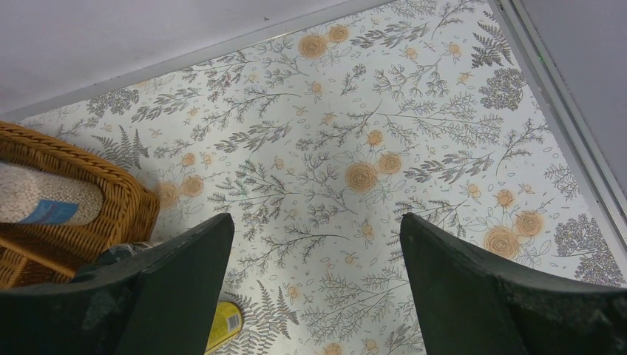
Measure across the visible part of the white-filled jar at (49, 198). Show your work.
Actual span ≈ 5.7 cm
Edges: (48, 224), (51, 174)
Apparent span = sqrt((51 - 48)^2 + (224 - 174)^2) = 50 px
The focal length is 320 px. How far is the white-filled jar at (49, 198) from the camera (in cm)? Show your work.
Depth = focal length * actual span / apparent span = 320 * 5.7 / 50 = 36.5 cm
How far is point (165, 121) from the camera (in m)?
0.452
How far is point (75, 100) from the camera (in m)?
0.482
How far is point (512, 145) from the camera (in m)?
0.396
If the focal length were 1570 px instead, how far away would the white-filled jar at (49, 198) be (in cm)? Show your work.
Depth = focal length * actual span / apparent span = 1570 * 5.7 / 50 = 179.0 cm
